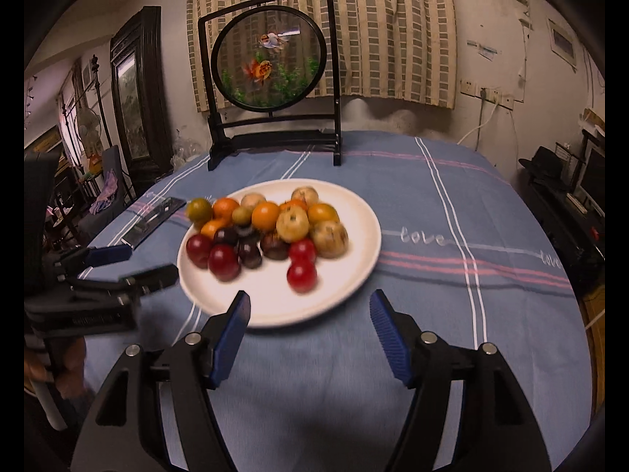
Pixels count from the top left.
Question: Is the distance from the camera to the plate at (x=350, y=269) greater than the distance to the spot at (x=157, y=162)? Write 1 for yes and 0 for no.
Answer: 0

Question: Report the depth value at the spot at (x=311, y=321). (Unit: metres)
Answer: ~0.207 m

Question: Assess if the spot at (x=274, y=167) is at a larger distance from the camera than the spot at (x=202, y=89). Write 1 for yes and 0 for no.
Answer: 0

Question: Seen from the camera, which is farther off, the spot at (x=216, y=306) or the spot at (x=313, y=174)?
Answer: the spot at (x=313, y=174)

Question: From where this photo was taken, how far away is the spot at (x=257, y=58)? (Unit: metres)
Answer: ~0.402 m

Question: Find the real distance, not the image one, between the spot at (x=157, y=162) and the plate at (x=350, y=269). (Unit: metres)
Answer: ~1.649 m

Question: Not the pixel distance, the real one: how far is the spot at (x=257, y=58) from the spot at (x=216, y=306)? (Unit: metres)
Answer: ~0.544 m

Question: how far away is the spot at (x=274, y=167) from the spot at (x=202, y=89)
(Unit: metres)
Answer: ~1.093 m

